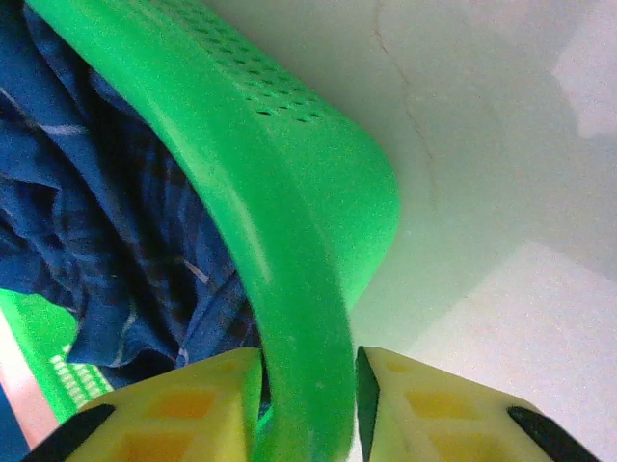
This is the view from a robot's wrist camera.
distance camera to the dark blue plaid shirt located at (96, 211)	7.6in.
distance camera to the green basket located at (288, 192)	2.5in.
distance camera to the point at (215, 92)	2.4in.
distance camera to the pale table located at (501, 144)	4.4in.
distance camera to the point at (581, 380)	4.6in.
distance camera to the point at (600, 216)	3.9in.
